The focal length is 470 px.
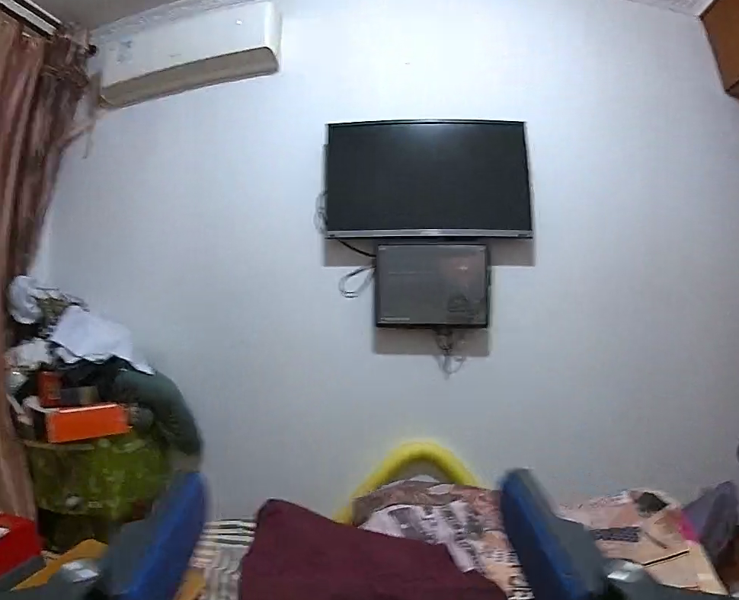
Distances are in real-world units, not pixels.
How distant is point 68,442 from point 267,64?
1.543 metres

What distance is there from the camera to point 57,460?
1.188m

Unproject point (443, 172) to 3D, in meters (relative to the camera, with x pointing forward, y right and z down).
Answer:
(1.561, 0.255, -0.442)

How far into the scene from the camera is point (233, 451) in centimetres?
162.5

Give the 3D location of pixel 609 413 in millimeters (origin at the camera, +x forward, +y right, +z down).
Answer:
(1527, 887, 392)

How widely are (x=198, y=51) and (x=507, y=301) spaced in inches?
59.71

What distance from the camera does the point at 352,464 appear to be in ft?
5.240

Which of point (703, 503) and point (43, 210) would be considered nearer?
point (703, 503)

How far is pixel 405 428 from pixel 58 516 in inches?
50.14

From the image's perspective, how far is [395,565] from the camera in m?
0.472

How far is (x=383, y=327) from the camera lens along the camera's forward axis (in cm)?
156.3

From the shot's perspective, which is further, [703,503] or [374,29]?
[374,29]

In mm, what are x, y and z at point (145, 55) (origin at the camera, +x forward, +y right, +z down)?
(1608, -909, -1053)

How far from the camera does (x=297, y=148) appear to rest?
1.672 metres

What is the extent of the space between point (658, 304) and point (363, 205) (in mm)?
1152

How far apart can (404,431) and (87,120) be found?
6.352ft

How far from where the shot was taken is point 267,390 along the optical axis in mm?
1630

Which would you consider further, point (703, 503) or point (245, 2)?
point (245, 2)

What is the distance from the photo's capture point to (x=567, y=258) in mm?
1569

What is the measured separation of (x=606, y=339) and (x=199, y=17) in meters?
2.026

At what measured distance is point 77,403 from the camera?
1.216m
